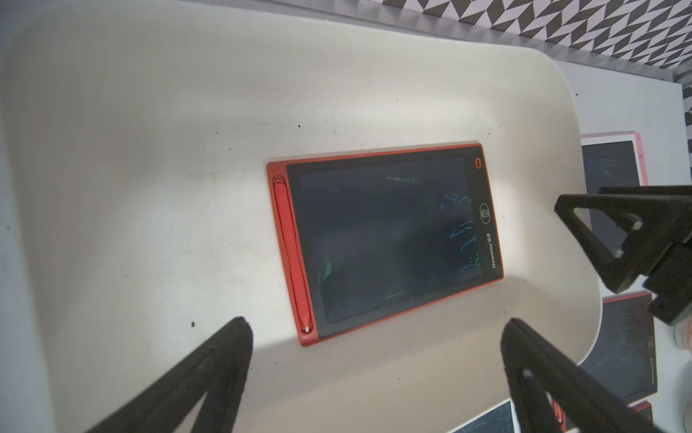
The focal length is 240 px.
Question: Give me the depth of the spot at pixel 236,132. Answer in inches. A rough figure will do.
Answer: about 8 in

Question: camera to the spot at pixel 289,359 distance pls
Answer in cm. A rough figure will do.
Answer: about 21 cm

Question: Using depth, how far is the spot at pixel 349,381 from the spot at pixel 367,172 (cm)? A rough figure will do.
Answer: about 17 cm

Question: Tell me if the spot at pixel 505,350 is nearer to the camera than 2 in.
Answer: no

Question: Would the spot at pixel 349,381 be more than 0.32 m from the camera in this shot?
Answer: no

